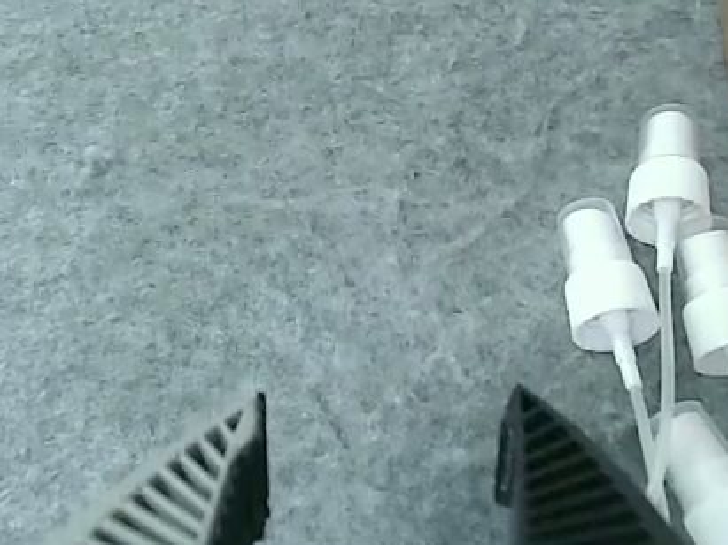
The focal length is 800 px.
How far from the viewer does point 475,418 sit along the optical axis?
0.202 m

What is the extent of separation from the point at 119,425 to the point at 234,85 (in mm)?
112

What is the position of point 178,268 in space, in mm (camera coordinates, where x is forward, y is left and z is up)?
(229, 54, 1)

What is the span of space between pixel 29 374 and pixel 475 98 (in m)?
0.152

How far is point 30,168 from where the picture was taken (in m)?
0.250

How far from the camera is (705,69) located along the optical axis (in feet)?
0.789

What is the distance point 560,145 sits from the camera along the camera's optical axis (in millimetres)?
232

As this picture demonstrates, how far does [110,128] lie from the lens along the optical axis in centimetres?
25.3

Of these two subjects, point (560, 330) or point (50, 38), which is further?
point (50, 38)

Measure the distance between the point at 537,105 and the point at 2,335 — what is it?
0.169 m

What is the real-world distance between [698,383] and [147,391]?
0.468 feet

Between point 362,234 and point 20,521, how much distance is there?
11.8 centimetres

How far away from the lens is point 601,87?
0.240 meters

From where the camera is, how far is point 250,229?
9.13 inches

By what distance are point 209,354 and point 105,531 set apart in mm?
123

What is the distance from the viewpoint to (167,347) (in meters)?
0.219

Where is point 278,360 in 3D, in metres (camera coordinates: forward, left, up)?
(0.214, 0.023, -0.024)

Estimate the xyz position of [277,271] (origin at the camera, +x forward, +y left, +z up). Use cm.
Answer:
(22.5, 2.5, 0.0)

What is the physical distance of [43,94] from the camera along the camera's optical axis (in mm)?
262

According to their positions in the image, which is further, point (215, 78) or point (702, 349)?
point (215, 78)

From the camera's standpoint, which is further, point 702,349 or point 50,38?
point 50,38
